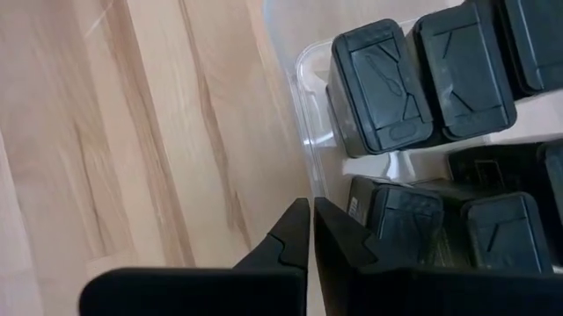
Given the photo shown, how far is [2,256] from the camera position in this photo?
239mm

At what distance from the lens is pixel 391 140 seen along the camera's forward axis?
12.4 cm

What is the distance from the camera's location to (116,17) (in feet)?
0.761

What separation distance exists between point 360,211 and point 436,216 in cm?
3.7

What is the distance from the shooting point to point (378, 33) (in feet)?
0.411

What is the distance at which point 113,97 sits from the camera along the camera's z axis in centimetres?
23.1

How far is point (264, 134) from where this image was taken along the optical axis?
0.216 meters

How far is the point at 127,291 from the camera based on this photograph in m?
0.035

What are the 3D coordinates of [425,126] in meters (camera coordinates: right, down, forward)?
(0.062, -0.014, 0.122)

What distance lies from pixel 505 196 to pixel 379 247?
0.089 meters

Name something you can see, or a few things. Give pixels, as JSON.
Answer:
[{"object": "clear bin", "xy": [303, 123]}]

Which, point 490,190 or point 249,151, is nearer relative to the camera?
point 490,190

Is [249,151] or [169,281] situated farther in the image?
[249,151]

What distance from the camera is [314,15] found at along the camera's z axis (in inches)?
8.41

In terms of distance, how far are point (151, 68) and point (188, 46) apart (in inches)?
1.39

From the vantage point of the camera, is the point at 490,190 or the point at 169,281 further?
the point at 490,190

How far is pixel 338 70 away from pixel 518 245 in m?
0.106

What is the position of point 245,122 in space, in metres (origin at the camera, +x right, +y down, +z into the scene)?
(-0.028, -0.027, 0.218)
